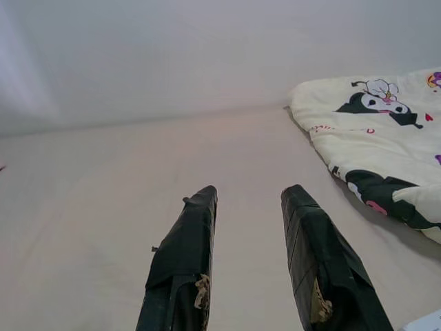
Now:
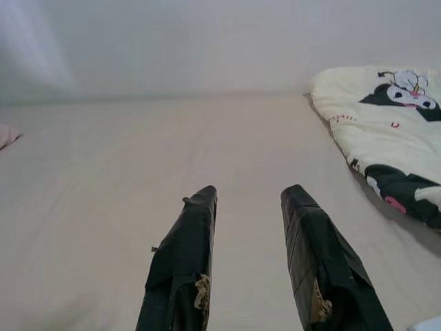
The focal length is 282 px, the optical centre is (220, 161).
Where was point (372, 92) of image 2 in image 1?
[347, 101]
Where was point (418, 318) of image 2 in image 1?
[407, 318]
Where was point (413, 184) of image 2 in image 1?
[391, 186]
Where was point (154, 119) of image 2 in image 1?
[139, 141]
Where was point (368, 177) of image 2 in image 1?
[349, 183]
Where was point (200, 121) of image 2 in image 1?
[184, 140]
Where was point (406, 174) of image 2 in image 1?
[384, 178]
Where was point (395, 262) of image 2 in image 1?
[381, 264]
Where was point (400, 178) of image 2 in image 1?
[379, 182]
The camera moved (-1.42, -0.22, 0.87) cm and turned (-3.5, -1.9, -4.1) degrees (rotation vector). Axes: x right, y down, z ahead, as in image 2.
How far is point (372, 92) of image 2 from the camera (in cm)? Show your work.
Match in image 1: (347, 101)
Lens distortion: small
Without the rotation = (347, 101) rotated by (3.5, 1.9, 4.1) degrees = (365, 92)
Parallax in x = 365 − 372 = -7 px, too small to triangulate
Depth by eye ≈ 74.8 cm
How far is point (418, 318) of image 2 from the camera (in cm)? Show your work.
Match in image 1: (407, 318)
Lens distortion: small
Without the rotation = (407, 318) rotated by (3.5, 1.9, 4.1) degrees = (403, 312)
Parallax in x = 403 − 418 = -15 px
Pixels from centre = 403 − 220 = 183 px
Depth = (focal length × move right − pixels from centre × move ahead) ÷ parallax = (282 × (-1.42) − 183 × 0.87) ÷ (-15) = (-400.44 − 159.21) ÷ (-15) = -559.65 ÷ (-15) = 37.3 cm
